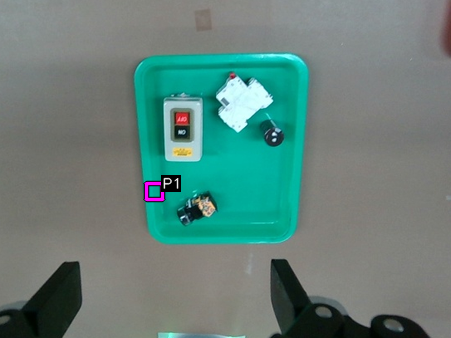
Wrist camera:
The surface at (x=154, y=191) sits 0.395 metres from the gripper's fingertips.
